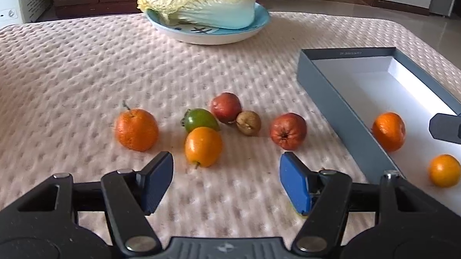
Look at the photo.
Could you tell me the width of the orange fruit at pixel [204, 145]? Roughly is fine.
about 31 millimeters
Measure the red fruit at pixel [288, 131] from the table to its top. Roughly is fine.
about 30 millimeters
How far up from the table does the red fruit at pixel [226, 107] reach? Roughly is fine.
about 27 millimeters
